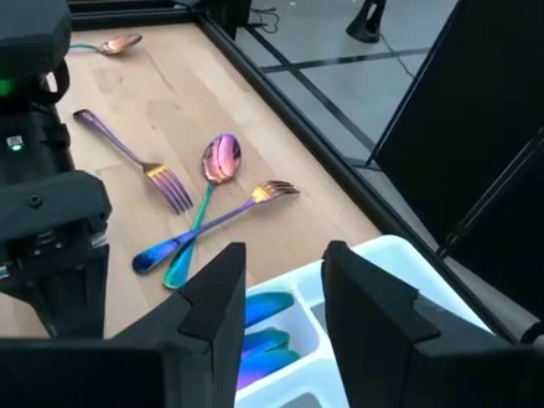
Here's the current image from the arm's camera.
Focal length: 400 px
the smooth white plastic tray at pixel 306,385 alignment move from the gripper axis = Right by 3.2 cm, then down by 17.9 cm.
closer_to_gripper the purple handle at pixel 86,117 vs the silverware at pixel 223,149 = The silverware.
measured fingertip distance to the fork at pixel 157,171 = 33.1 cm.
